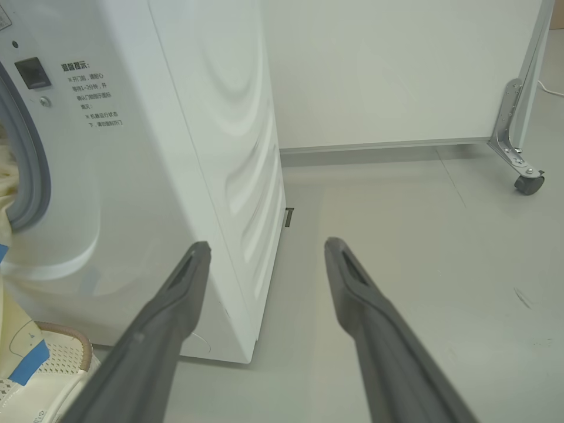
lens-to-white panel at (392,70) distance: 712 millimetres
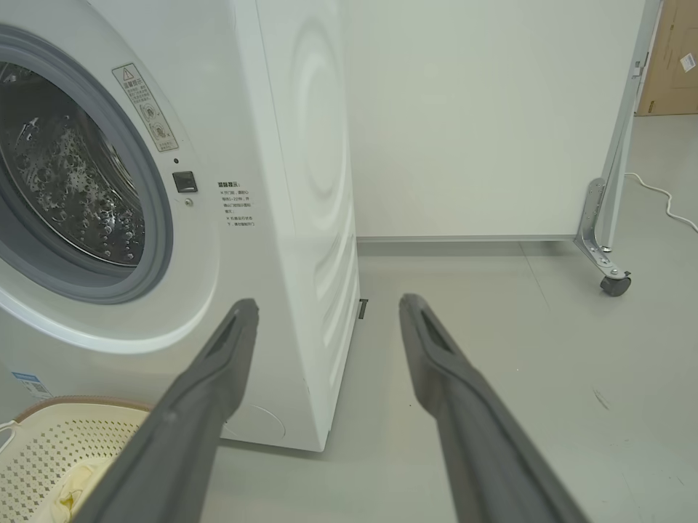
lens-to-surface at (652,435) distance: 575 millimetres
